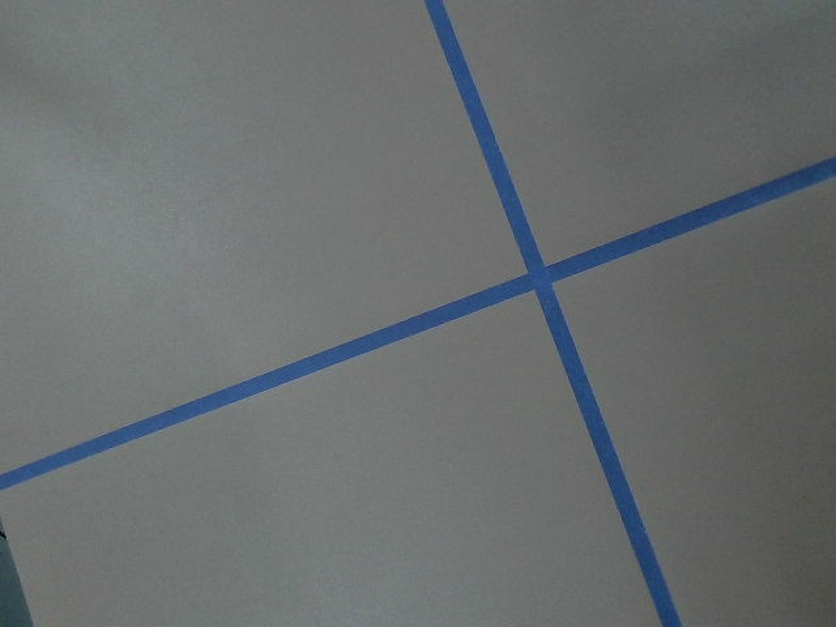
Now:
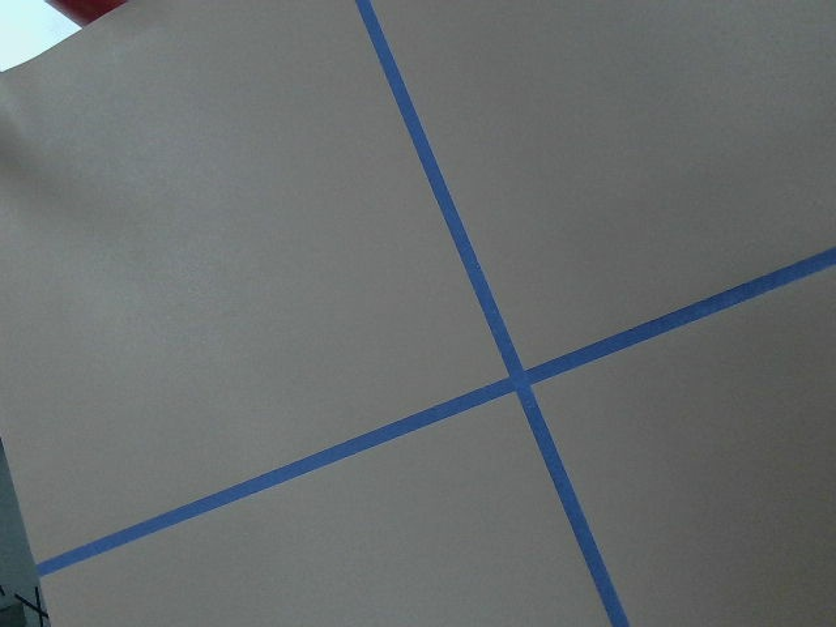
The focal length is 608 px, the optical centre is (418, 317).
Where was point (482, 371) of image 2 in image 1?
[497, 268]
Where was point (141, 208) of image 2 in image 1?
[105, 78]
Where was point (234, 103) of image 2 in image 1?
out of view
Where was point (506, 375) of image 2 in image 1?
[524, 272]
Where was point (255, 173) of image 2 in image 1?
[238, 37]
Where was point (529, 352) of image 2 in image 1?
[551, 246]
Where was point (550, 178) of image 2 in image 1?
[583, 46]
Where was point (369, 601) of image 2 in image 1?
[362, 519]
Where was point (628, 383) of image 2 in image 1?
[663, 282]
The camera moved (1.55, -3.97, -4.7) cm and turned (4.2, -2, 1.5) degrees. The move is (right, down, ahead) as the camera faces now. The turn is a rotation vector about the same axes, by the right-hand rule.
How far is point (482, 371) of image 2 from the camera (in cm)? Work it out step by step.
In image 1: (497, 268)
Lens distortion: small
With the camera's turn undone = (497, 268) rotated by (-4.2, 2, -1.5) degrees = (518, 310)
Disparity in y = 310 - 371 = -61 px
Pixels from centre = 310 - 317 = -7 px
Depth = (focal length * move down - pixels from centre * move ahead) / disparity = (608 * (-3.97) - (-7) * (-4.7)) / (-61) = (-2413.76 - 32.9) / (-61) = -2446.66 / (-61) = 40.1 cm
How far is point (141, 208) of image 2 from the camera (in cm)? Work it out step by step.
In image 1: (105, 78)
Lens distortion: small
With the camera's turn undone = (105, 78) rotated by (-4.2, 2, -1.5) degrees = (133, 139)
Disparity in y = 139 - 208 = -69 px
Pixels from centre = 139 - 317 = -178 px
Depth = (focal length * move down - pixels from centre * move ahead) / disparity = (608 * (-3.97) - (-178) * (-4.7)) / (-69) = (-2413.76 - 836.6) / (-69) = -3250.36 / (-69) = 47.1 cm
